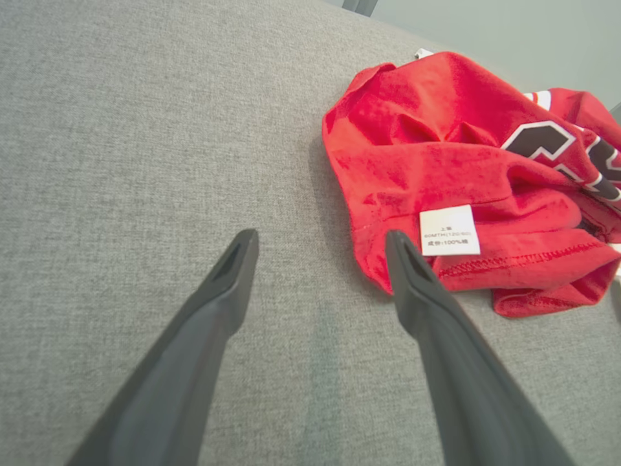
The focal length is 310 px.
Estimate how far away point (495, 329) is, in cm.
16.5
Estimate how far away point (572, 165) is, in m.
0.181
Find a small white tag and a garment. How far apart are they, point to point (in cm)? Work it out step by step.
Small white tag: pixel (448, 227), depth ~ 15.4 cm
Garment: pixel (433, 105), depth ~ 20.1 cm
Difference across the image ~ 7.8 cm
Depth difference = 20.1 - 15.4 = 4.7 cm
Distance = sqrt(difference across the image**2 + depth difference**2) = sqrt(7.8**2 + 4.7**2) = 9.1 cm
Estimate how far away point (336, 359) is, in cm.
13.0
